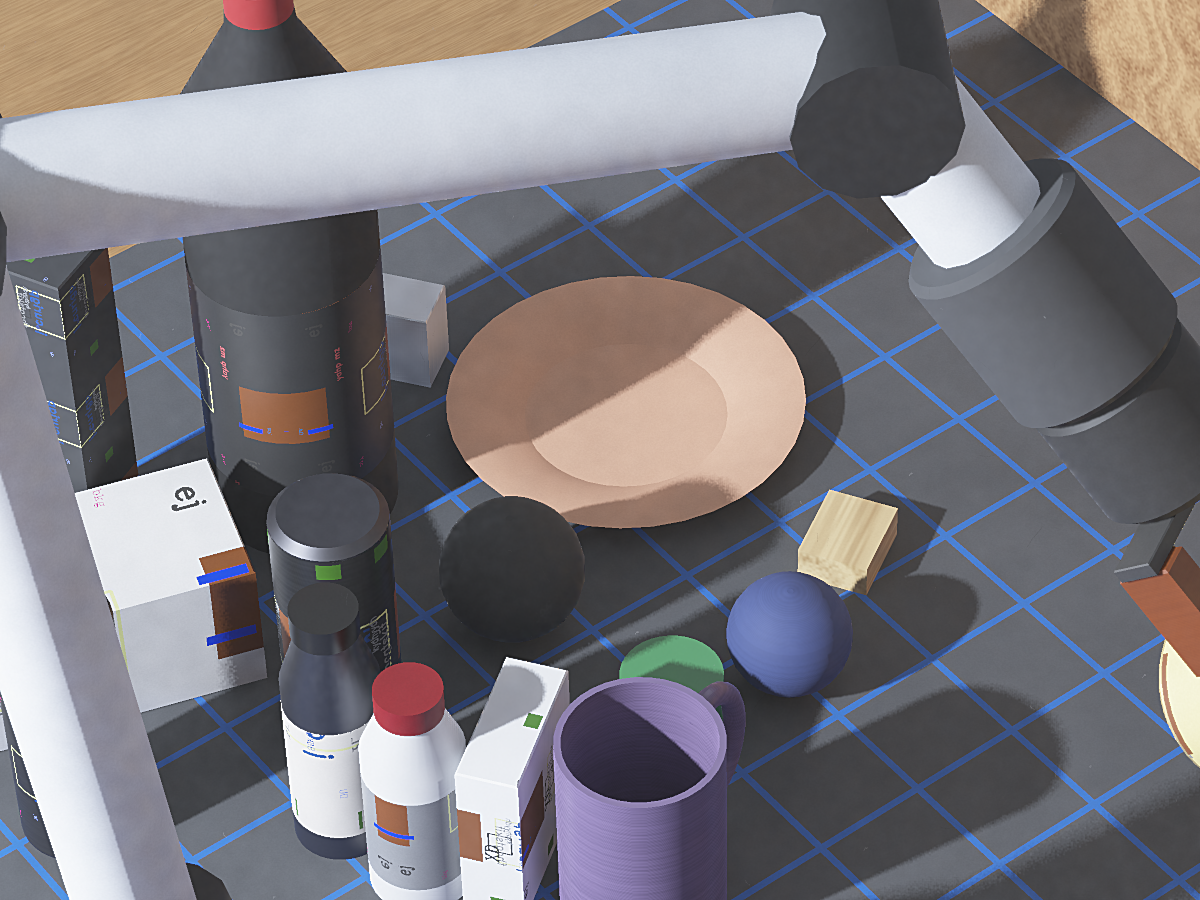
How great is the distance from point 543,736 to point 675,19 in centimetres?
58.4

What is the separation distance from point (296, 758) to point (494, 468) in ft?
0.78

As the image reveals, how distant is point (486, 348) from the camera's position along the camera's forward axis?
2.17 meters

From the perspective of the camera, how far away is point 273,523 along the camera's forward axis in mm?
1923

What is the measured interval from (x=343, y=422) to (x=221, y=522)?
0.248 feet

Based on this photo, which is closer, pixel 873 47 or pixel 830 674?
pixel 873 47

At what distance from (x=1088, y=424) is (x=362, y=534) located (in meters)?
0.47

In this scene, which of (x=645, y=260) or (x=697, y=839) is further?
(x=645, y=260)

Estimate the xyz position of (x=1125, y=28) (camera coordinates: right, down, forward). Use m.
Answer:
(0.266, -0.213, 2.266)

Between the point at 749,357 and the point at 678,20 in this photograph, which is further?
the point at 678,20

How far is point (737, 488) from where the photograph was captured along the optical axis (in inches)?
82.58

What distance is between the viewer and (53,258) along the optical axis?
1.96m

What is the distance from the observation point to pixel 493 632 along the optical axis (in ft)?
6.63

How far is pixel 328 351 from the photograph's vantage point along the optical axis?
2004 mm

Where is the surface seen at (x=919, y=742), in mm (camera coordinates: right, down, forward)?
(143, 131, 2002)

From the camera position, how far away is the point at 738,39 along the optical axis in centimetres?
146.4

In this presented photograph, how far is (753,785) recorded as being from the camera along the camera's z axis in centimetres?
198.7
